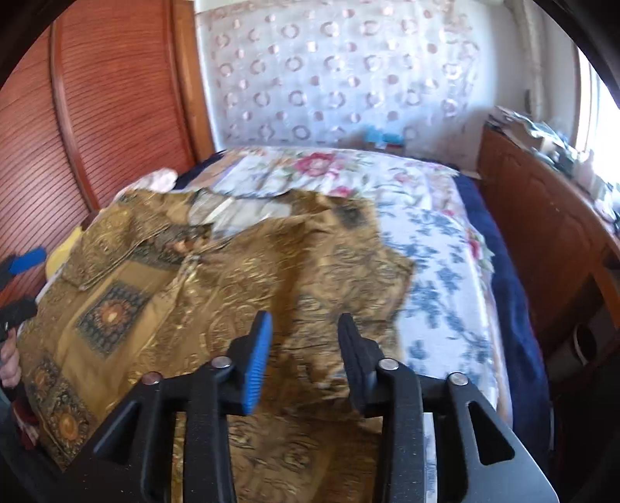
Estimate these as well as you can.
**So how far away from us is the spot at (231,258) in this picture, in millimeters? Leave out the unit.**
246

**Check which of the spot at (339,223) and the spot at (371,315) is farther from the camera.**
spot at (339,223)

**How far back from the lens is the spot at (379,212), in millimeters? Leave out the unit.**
312

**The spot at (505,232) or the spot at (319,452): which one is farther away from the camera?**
spot at (505,232)

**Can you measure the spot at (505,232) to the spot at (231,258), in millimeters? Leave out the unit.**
1650

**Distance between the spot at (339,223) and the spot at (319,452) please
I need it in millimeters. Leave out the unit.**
227

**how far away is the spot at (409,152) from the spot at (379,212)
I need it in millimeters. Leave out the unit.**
1746

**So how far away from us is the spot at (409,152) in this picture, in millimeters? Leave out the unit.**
1674

